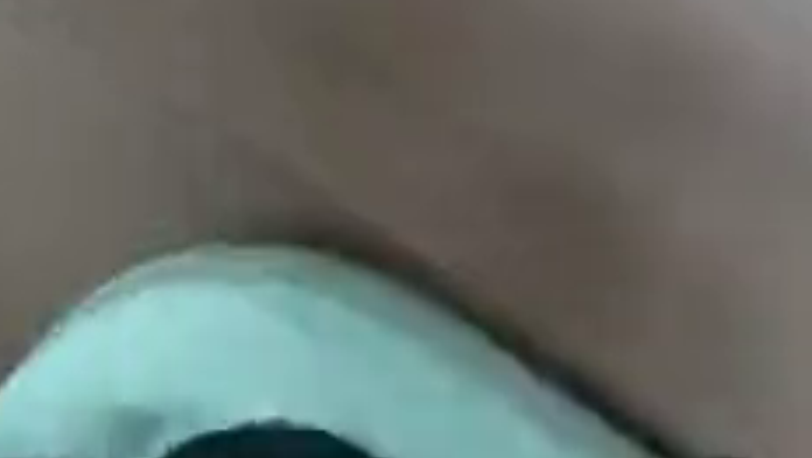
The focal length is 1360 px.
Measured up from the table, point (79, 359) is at 0.06 m.
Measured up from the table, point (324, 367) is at 0.06 m.
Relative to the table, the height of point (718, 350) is 0.00 m.
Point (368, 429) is 0.06 m above the table.
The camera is 0.24 m above the table.
